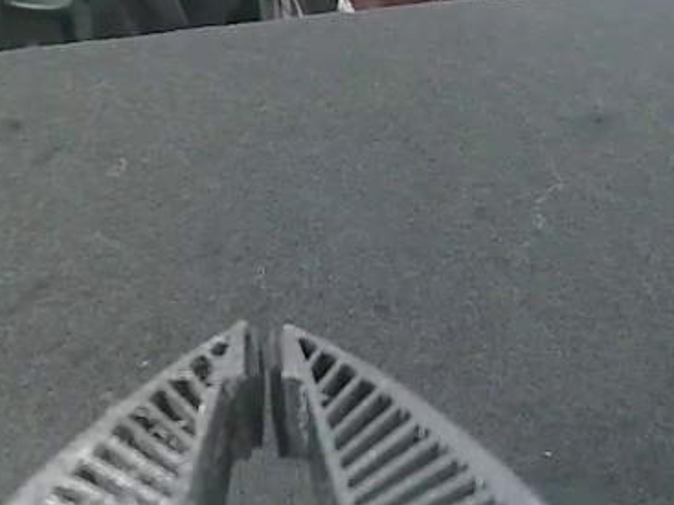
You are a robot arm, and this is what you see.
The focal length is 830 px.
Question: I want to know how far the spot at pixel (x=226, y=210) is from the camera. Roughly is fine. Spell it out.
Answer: thirty-two centimetres

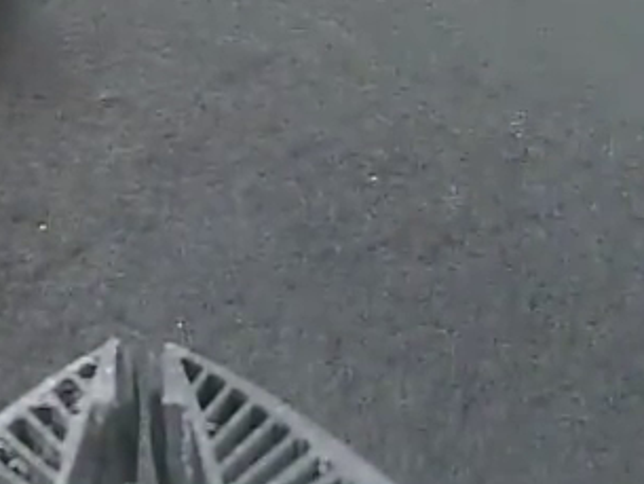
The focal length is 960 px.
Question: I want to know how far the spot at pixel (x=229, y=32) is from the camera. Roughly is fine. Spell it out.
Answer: thirty centimetres

